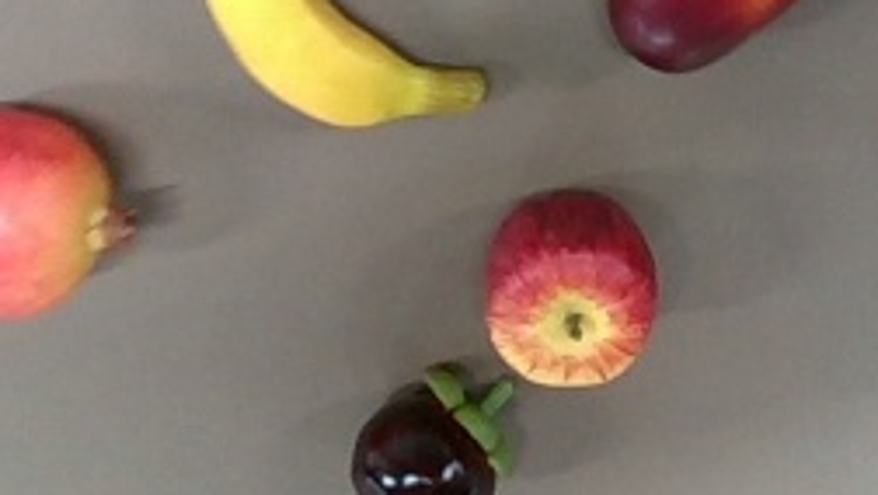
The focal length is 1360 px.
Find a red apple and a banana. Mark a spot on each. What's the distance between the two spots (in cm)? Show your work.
Red apple: pixel (566, 266), depth ≈ 50.0 cm
Banana: pixel (287, 33), depth ≈ 49.0 cm
Gap in the image plane ≈ 13.3 cm
Depth gap = 50.0 - 49.0 = 1.0 cm
Straight-line distance = √(gap in the image plane² + depth gap²) = √(13.3² + 1.0²) = 13.3 cm
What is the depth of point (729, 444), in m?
0.60
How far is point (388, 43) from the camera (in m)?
0.53
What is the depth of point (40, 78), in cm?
52.9
